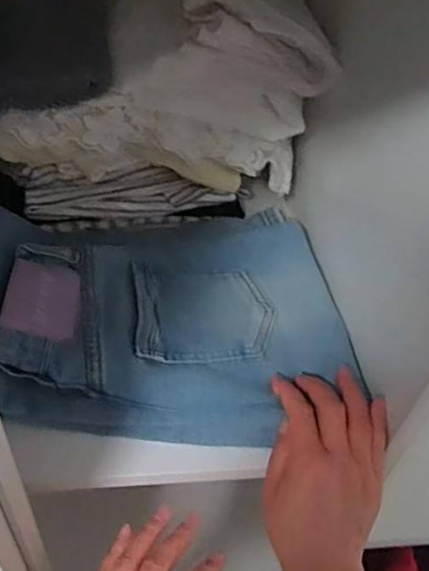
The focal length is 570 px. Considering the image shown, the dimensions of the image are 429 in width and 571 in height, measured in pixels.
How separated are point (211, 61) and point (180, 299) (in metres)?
0.207

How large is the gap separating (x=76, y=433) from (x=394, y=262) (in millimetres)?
307

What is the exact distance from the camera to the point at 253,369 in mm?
477

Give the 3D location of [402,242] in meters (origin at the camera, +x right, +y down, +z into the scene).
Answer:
(0.160, -0.036, 0.509)

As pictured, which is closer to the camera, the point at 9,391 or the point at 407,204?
the point at 9,391

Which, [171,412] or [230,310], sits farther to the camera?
[230,310]

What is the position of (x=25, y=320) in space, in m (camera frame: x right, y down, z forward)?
(-0.153, 0.028, 0.454)

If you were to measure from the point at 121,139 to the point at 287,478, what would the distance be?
1.109ft

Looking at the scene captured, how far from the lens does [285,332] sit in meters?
0.511

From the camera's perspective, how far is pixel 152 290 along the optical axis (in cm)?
51.7

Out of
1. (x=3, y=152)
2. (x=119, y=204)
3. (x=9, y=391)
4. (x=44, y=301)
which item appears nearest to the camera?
(x=9, y=391)

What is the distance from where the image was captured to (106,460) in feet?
1.431

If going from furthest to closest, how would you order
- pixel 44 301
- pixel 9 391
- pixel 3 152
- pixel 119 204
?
pixel 119 204 → pixel 3 152 → pixel 44 301 → pixel 9 391

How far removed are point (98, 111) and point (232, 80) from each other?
0.123 m

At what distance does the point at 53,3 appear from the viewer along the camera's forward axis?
56.0 cm

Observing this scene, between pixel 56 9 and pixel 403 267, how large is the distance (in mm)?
404

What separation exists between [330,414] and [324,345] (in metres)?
0.080

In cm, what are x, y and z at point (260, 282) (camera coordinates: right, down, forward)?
(4.4, -0.3, 55.8)

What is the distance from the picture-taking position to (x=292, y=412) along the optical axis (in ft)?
1.452

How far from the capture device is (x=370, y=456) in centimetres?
42.6

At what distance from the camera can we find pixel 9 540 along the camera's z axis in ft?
1.044

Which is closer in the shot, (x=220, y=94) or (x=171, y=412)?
(x=171, y=412)

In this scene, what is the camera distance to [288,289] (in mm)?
552
